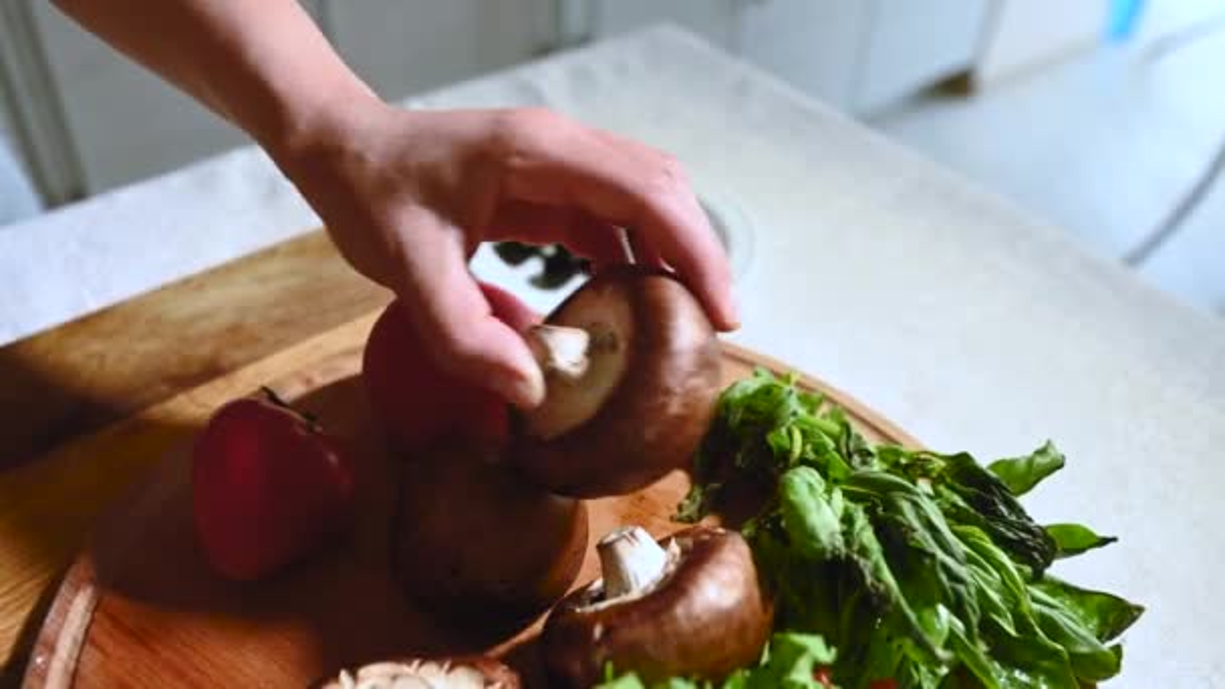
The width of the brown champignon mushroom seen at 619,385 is 7.5 cm.
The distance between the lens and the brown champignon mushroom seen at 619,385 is 49.4 cm.
